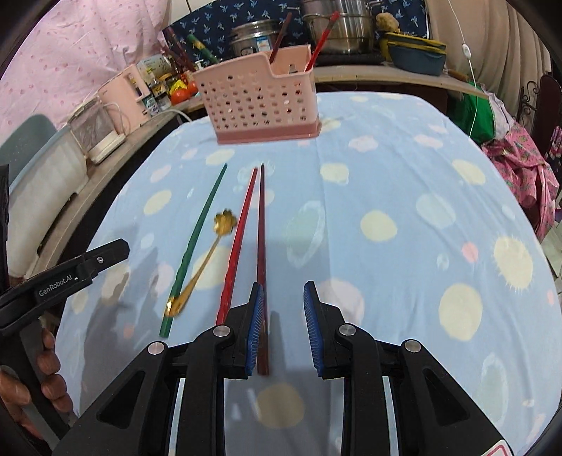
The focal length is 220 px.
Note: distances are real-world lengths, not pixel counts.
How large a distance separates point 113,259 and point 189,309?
8.0 centimetres

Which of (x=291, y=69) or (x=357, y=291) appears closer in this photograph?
(x=357, y=291)

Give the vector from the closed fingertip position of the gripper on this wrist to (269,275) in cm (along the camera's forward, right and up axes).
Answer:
(4.9, -1.2, 0.3)

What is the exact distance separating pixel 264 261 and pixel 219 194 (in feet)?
0.40

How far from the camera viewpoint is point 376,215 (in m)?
0.19

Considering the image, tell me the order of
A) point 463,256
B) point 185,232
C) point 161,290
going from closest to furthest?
point 463,256
point 161,290
point 185,232

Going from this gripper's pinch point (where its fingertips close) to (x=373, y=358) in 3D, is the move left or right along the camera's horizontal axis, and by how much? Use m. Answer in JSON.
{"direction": "right", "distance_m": 0.029}

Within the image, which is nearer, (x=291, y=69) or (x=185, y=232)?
(x=185, y=232)

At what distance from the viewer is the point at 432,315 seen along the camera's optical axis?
0.12 m

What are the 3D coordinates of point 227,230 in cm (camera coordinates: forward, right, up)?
(21.6, -5.6, 0.5)

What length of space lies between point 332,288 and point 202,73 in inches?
13.63

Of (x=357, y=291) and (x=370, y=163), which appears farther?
(x=370, y=163)

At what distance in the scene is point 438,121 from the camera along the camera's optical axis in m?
0.29

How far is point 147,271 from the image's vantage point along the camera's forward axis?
0.690 feet

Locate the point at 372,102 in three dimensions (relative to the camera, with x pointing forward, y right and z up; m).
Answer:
(0.370, 0.192, 0.283)

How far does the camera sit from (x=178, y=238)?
0.23 meters

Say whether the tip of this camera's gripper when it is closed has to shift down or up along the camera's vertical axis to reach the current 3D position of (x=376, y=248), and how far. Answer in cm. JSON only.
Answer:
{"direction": "up", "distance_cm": 2.6}

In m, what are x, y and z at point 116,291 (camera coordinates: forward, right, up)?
(0.201, -0.202, -0.068)

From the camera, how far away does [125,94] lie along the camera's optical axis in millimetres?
488

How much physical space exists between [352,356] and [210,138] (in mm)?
430

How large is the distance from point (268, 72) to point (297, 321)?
0.30 metres

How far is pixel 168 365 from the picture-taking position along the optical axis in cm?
6.0

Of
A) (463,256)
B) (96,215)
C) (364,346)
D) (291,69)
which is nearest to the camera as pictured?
(364,346)

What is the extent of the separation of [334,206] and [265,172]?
0.11 metres

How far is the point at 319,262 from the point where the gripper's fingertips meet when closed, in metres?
0.06

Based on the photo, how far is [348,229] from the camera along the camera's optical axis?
0.19m

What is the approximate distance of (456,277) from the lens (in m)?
0.14
